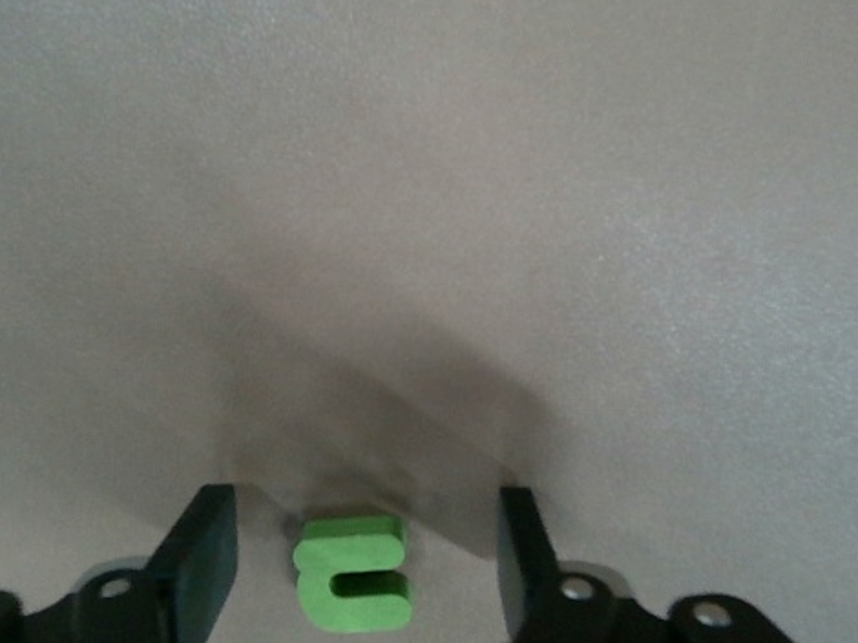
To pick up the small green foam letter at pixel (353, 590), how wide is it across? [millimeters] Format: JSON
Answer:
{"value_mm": 22}
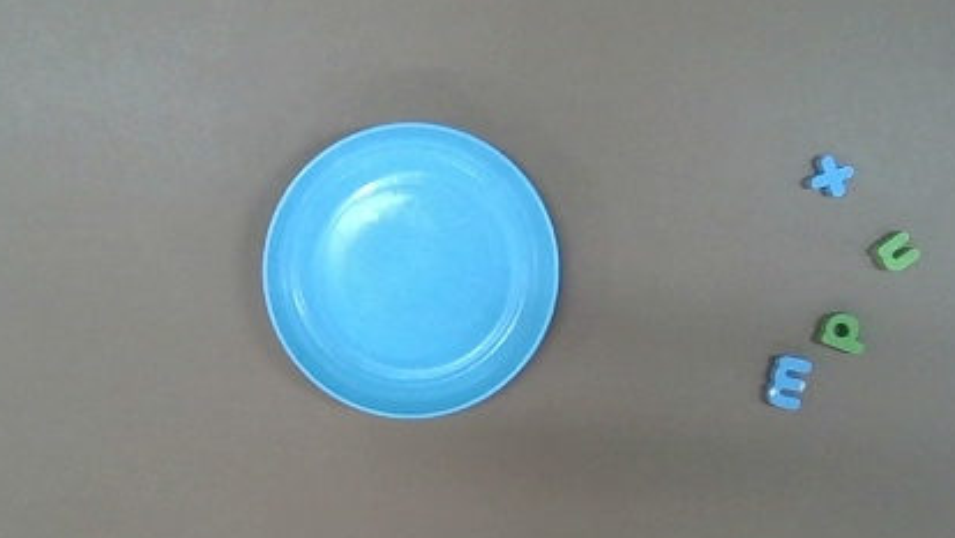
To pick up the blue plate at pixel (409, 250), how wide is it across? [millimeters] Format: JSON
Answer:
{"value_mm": 198}
